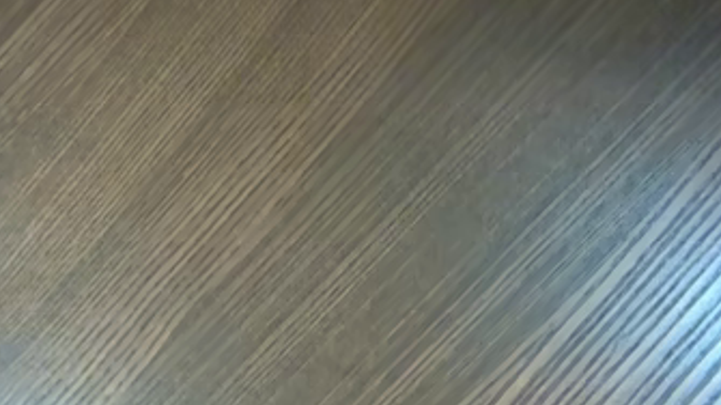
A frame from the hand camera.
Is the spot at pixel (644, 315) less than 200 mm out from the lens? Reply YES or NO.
NO
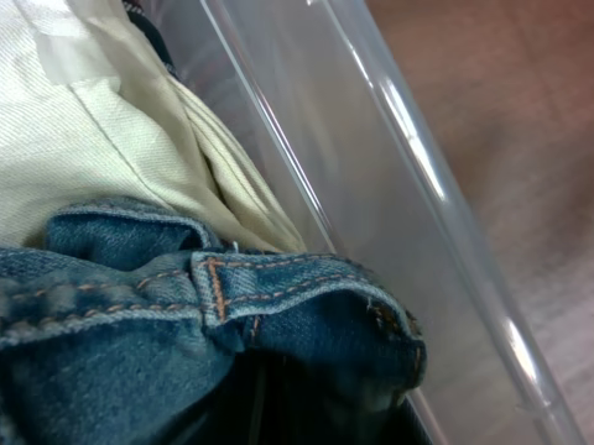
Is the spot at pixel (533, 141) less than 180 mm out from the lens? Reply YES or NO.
NO
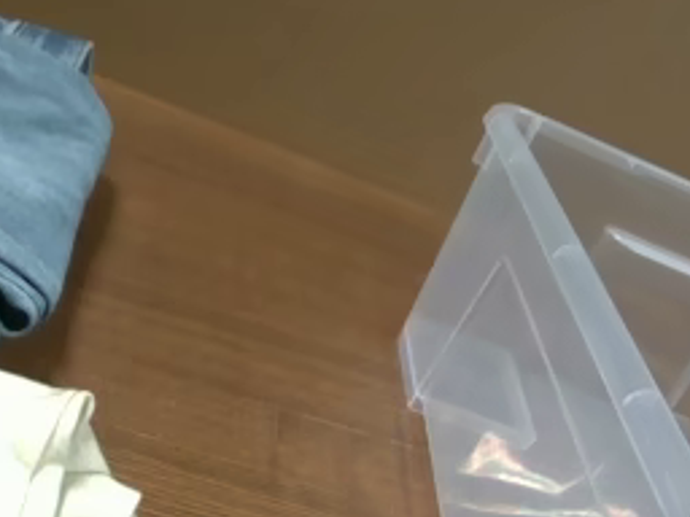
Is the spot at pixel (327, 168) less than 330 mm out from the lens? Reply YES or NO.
NO
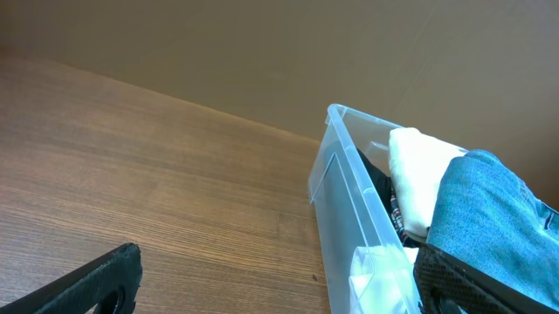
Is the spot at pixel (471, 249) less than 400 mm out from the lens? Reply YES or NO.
YES
